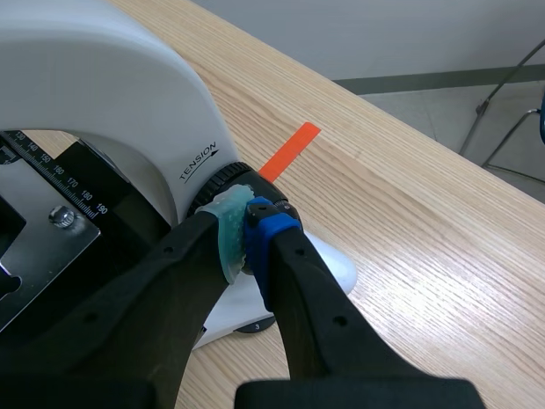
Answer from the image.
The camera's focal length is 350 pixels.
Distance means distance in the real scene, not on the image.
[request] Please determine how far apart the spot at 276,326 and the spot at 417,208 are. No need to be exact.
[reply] ~7 inches
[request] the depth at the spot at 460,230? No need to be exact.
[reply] ~13 inches
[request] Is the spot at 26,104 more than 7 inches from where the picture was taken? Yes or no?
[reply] no
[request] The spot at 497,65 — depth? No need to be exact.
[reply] ~50 inches
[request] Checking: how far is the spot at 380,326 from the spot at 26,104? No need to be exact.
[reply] ~12 inches
